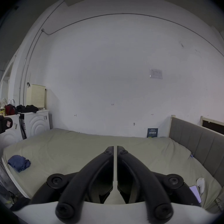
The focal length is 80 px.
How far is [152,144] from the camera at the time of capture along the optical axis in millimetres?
869

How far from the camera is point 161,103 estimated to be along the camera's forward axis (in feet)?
3.71

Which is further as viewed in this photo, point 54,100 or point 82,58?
point 54,100

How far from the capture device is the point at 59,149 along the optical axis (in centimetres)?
69.4

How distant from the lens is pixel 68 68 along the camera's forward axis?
1318 mm

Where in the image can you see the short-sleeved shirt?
(19,162)

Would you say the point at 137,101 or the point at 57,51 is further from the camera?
the point at 57,51

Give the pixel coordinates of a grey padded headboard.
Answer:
(205,145)

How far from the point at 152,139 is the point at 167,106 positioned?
1.826ft

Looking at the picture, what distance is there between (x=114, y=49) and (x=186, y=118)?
1743 millimetres

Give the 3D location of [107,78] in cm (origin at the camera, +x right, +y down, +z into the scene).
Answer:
(-6.8, -52.3, 123.0)

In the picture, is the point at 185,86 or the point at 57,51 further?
the point at 57,51

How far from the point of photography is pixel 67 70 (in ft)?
4.35

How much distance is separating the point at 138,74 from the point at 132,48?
0.51 meters

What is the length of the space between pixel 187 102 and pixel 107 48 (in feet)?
5.52

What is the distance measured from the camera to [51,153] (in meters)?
0.60

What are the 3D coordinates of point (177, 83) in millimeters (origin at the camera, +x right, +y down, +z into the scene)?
(1082, -478, 1035)

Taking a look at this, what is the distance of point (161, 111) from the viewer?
1141mm

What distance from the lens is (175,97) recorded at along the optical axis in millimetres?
1068
